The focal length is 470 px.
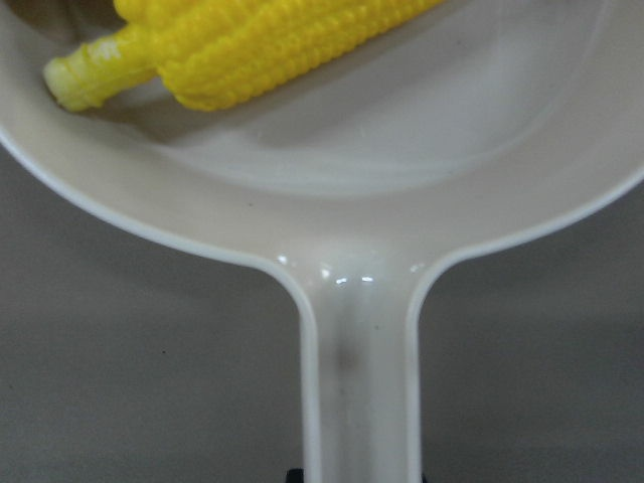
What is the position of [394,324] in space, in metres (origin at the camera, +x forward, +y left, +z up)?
(0.151, -0.023, -0.026)

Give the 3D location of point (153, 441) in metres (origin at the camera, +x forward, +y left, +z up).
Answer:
(0.198, 0.072, -0.084)

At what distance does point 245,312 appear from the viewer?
7.42 inches

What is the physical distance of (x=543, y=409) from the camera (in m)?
0.212

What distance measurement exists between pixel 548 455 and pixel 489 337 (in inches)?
2.75

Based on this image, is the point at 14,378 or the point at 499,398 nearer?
the point at 14,378

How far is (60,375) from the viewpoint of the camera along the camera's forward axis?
0.618ft

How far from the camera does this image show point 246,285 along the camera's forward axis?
0.186m

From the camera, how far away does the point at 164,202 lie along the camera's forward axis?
0.144 meters

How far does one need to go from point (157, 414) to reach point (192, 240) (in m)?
0.103

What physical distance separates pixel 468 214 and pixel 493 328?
7.2 cm

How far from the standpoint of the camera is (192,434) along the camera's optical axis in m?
0.199

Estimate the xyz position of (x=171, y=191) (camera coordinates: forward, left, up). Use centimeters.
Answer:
(15.1, 4.9, 1.7)

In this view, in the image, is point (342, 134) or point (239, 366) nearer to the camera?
point (342, 134)

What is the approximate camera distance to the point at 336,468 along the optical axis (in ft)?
0.506

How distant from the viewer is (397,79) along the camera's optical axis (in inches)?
6.77

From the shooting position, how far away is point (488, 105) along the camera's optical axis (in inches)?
7.06

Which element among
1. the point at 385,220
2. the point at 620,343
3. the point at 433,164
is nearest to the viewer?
the point at 385,220

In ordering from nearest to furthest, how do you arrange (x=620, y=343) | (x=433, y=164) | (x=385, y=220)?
(x=385, y=220)
(x=433, y=164)
(x=620, y=343)

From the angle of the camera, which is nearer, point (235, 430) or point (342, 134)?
point (342, 134)

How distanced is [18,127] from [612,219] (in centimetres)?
21.7

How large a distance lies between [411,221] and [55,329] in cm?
14.3

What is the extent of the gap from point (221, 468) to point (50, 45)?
177 mm
